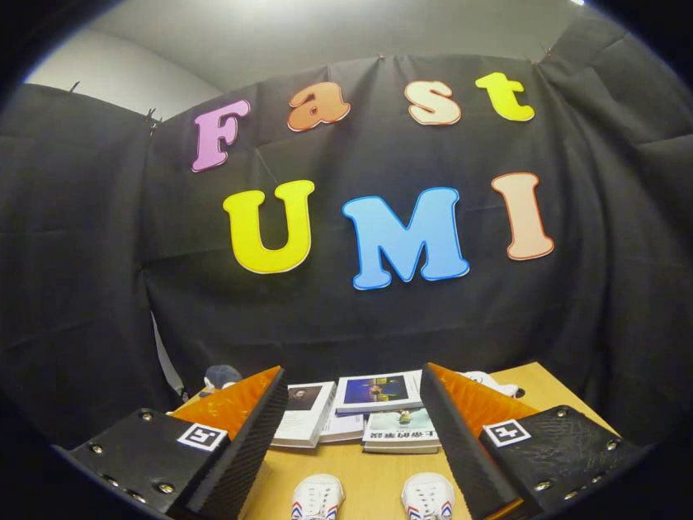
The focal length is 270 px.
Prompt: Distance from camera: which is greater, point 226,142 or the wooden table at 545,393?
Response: Farther: point 226,142

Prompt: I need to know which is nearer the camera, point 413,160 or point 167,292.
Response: Point 413,160, by the look of it.

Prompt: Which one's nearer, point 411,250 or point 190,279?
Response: Point 411,250 is closest.

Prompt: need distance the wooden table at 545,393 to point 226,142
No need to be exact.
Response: They're about 154 cm apart.

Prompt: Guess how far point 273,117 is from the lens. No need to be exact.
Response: Somewhere near 94 cm.

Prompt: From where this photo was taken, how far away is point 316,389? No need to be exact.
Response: Roughly 65 cm from the viewpoint.

